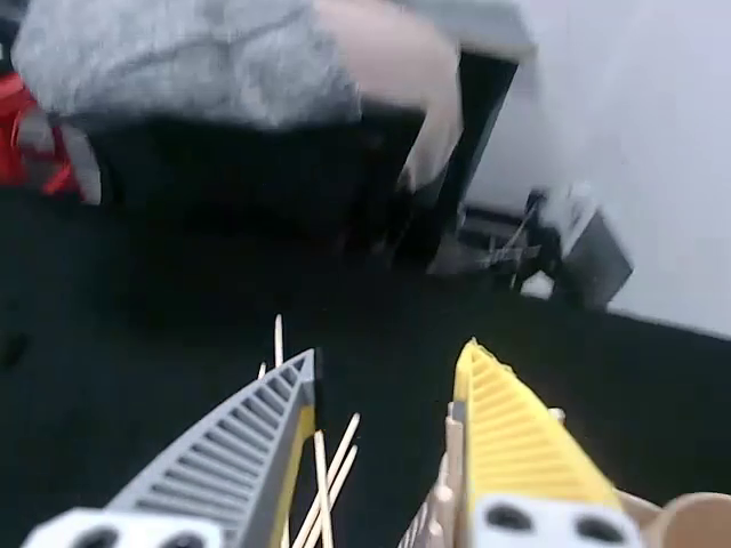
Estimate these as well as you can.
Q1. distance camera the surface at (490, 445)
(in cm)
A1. Around 9.2cm.

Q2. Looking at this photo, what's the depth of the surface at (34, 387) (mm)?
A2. Around 352mm.

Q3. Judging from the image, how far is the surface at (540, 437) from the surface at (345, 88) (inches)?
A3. Around 13.6in.

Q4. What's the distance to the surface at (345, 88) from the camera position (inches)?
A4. Around 15.5in.

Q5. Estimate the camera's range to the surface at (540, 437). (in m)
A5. Around 0.093m.

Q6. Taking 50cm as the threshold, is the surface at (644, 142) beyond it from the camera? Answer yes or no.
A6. Yes.

